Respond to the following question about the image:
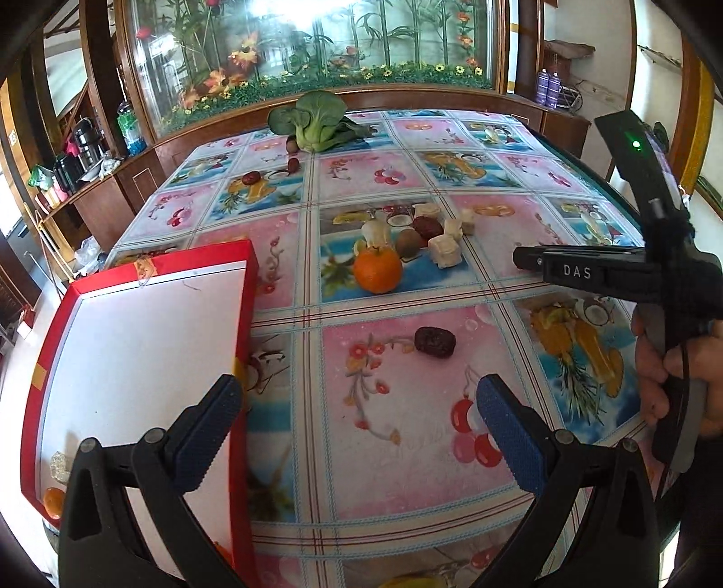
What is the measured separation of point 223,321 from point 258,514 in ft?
0.46

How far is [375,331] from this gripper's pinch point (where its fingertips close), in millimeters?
59

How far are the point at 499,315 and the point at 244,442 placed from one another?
192 millimetres

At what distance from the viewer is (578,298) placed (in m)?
0.19

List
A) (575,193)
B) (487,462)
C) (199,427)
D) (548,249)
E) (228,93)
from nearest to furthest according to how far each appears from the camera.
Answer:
(199,427) → (487,462) → (548,249) → (575,193) → (228,93)

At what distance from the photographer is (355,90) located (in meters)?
0.98

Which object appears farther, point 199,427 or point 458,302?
point 458,302

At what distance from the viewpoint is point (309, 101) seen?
35.0 centimetres

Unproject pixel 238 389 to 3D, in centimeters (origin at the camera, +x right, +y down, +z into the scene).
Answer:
(-4.8, 3.6, 9.9)

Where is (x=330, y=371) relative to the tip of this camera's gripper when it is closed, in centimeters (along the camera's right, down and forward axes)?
(-1.7, 1.1, 4.0)

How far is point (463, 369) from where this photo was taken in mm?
163

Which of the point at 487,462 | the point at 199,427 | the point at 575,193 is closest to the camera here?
the point at 199,427

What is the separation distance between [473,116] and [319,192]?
1.472 ft

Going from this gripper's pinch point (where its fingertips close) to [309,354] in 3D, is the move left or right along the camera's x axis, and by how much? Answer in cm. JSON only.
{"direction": "left", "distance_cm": 3.2}

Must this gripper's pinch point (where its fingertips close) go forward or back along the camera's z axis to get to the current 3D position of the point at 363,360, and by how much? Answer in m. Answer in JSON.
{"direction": "forward", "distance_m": 0.043}

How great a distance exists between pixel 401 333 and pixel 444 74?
4.712ft

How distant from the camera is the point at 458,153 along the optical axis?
14.88 inches

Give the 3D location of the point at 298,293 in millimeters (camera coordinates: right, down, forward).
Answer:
(-47, -3, 214)

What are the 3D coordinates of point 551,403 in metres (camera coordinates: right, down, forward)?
(0.124, 0.068, 0.138)

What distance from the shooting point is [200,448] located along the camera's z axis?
67 millimetres

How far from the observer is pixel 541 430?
0.06 m

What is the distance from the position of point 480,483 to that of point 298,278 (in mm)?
197

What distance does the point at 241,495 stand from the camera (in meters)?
0.11

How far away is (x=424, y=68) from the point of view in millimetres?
973

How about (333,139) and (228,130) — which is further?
(228,130)

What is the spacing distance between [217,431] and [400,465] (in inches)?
3.85

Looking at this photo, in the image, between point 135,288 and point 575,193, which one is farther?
point 575,193
